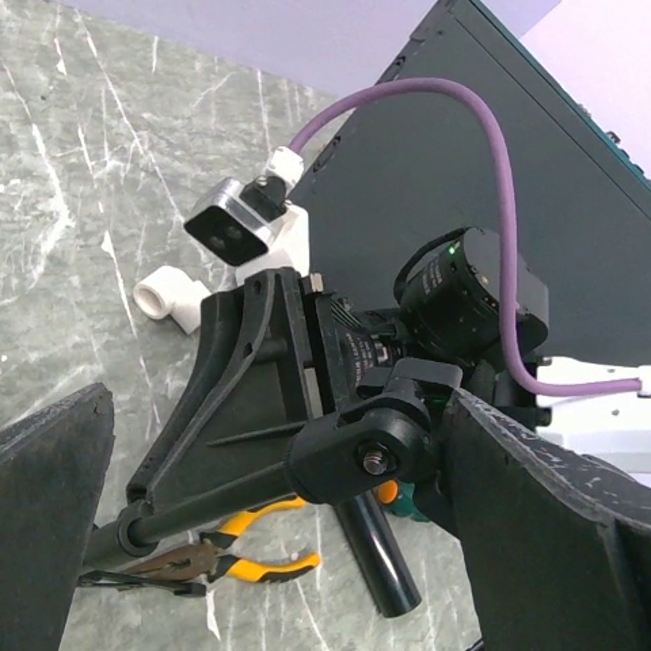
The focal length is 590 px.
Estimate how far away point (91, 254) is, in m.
0.475
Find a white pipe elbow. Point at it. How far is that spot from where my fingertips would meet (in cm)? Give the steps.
Where the fingertips would meet: at (275, 398), depth ≈ 14.9 cm
White pipe elbow: at (171, 294), depth ≈ 47.1 cm
Ahead = object depth - fingertip depth = 47.1 - 14.9 = 32.2 cm
Right of the fingertips ≈ -9.7 cm
Down from the fingertips ≈ -4.5 cm
Distance = √(ahead² + right² + down²) = √(32.2² + (-9.7)² + (-4.5)²) = 33.9 cm
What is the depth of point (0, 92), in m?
0.491
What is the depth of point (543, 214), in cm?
51.9
